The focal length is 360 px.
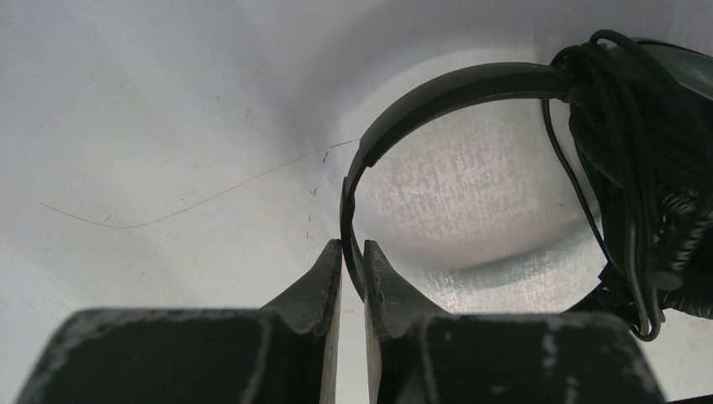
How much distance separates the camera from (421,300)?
0.087m

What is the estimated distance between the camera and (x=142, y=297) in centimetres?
21.1

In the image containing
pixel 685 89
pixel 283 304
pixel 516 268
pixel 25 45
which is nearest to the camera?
pixel 283 304

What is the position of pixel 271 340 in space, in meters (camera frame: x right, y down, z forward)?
(-0.010, 0.016, 0.042)

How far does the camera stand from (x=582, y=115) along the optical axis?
13.2 centimetres

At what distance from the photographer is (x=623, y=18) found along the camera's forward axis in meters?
0.136

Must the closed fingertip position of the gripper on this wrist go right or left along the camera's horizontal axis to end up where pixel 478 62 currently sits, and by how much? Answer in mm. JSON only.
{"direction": "right", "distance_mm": 50}

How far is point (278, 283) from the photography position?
0.209 m

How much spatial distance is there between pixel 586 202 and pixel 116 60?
0.725 feet

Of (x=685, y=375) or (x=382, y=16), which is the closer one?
(x=382, y=16)

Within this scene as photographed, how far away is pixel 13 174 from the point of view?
0.164 m

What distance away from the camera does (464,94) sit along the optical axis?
0.118 m

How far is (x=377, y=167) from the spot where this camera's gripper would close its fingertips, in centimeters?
4.0

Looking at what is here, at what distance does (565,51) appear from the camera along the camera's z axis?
132 mm

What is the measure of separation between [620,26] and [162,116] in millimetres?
186

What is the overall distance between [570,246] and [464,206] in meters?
0.070

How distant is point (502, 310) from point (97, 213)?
0.235 meters

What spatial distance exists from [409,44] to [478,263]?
4.97 inches

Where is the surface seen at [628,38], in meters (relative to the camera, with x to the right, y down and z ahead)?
(0.097, -0.059, 0.128)

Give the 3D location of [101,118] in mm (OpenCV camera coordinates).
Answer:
(-108, -36, 151)

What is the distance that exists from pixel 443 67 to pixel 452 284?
0.413 feet

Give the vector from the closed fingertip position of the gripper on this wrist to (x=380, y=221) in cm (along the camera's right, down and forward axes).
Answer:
(1.3, -0.8, 3.7)

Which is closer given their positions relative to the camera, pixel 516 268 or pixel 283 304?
pixel 283 304

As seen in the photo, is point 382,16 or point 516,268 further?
point 516,268

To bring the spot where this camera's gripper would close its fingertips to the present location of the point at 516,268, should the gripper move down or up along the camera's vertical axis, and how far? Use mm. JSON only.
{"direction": "down", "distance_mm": 20}

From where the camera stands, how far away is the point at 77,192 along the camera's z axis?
0.558ft

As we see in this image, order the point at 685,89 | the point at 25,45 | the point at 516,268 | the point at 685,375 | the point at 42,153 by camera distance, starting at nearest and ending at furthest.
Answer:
1. the point at 685,89
2. the point at 25,45
3. the point at 42,153
4. the point at 516,268
5. the point at 685,375
